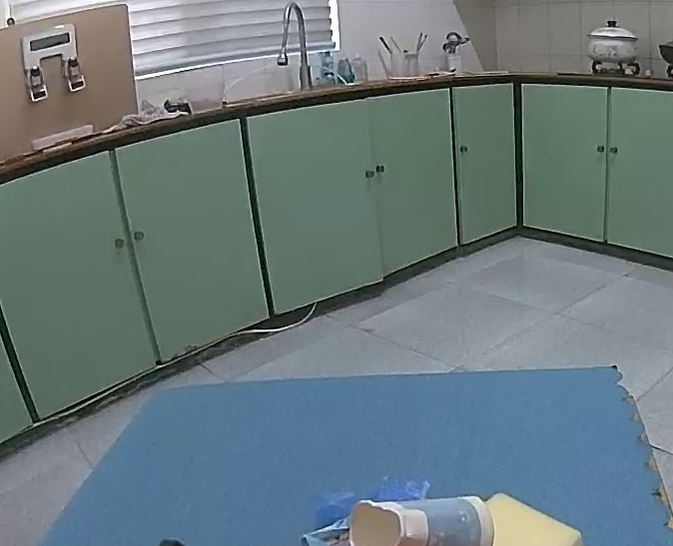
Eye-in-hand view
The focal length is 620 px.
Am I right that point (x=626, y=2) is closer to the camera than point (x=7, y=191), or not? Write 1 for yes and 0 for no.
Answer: 0
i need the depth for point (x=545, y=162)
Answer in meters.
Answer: 2.62
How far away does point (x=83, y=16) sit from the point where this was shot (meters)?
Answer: 1.70
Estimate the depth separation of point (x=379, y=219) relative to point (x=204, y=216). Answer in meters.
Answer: 0.42
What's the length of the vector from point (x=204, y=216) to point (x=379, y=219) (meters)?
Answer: 0.71
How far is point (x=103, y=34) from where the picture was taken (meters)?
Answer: 1.75
